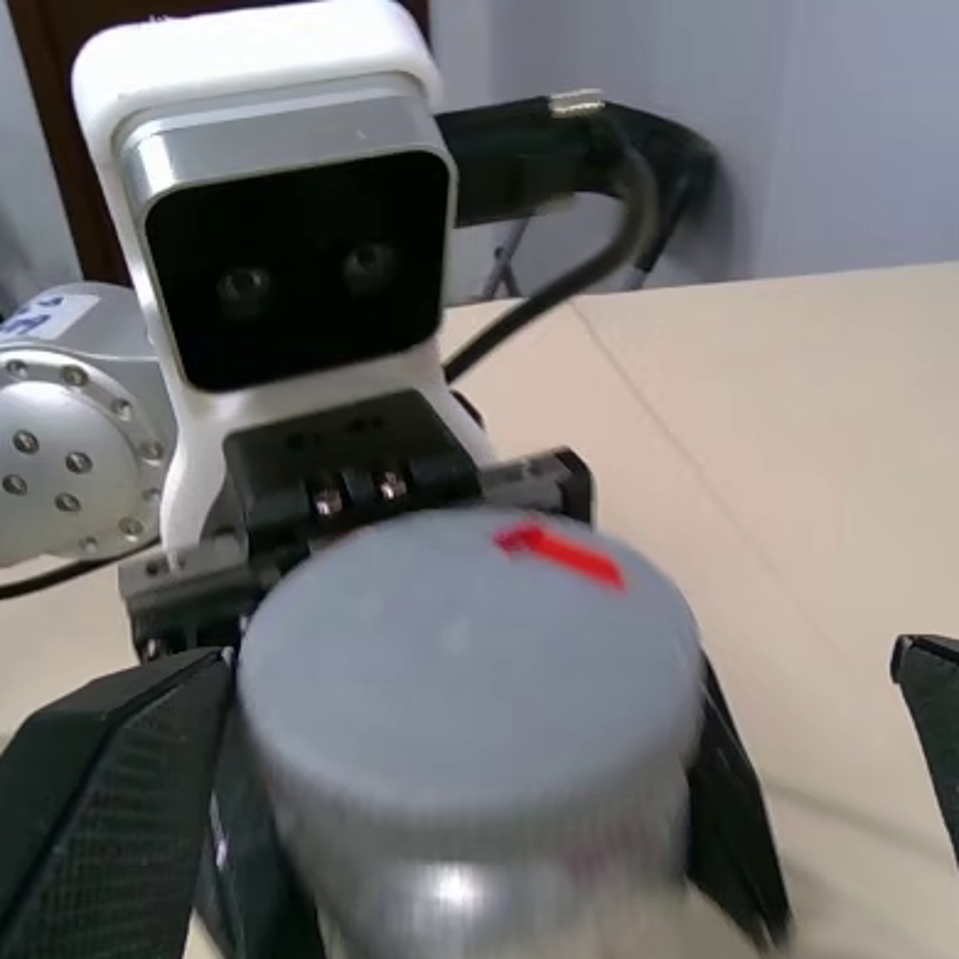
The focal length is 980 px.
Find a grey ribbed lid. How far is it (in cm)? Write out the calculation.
Location: (453, 674)
Opposite edges: (242, 690), (698, 652)
Span in pixels = √((698 − 242)² + (690 − 652)²) = 458 px
Actual span ≈ 4.6 cm
Distance = focal length × actual span / span in pixels = 980 × 4.6 / 458 = 9.8 cm
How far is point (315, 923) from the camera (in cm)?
10.1
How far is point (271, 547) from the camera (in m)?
0.14
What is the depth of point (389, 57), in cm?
12.4
